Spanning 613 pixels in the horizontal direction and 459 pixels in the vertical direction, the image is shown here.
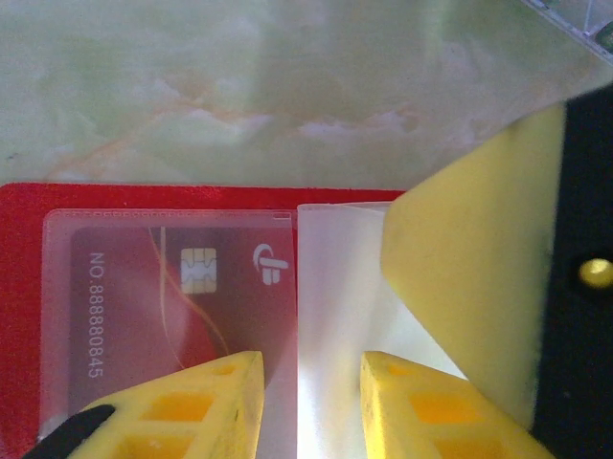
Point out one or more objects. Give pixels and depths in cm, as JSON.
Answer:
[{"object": "card holder", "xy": [21, 316], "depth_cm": 8.1}]

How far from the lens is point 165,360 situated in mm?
89

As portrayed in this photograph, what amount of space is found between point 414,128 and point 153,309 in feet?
0.309

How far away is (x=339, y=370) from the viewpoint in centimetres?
9.4

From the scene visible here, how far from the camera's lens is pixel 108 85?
91mm

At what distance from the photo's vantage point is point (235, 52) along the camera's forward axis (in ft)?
0.339

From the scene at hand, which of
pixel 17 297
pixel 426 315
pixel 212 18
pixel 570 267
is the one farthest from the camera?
pixel 212 18

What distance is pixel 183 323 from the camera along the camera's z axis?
91mm

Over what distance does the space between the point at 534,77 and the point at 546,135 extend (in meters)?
0.130

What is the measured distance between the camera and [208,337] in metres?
0.092

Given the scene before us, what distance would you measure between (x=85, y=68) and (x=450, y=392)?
108mm

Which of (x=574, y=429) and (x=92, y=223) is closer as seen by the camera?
(x=574, y=429)

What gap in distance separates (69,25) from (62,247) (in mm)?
53

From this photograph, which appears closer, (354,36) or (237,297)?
(237,297)

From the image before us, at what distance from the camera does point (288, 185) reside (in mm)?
106

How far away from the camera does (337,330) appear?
0.312 ft

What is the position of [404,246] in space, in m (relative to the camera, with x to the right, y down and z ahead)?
(0.018, 0.003, 0.071)

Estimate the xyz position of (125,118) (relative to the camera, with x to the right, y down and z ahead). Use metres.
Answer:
(-0.045, -0.027, 0.092)
